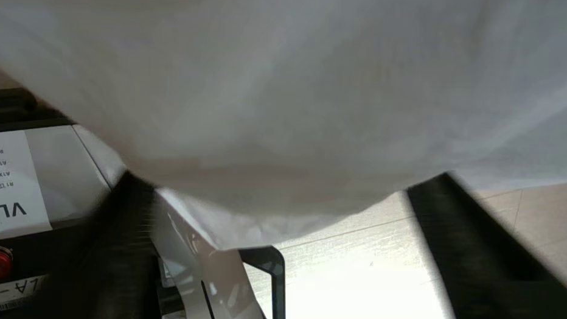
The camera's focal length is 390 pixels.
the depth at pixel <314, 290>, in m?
0.889 m
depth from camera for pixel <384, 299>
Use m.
0.987 m
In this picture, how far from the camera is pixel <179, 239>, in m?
0.418 m
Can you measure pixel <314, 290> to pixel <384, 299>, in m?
0.212 m
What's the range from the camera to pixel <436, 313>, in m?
1.090 m
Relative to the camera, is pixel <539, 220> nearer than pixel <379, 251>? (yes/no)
no
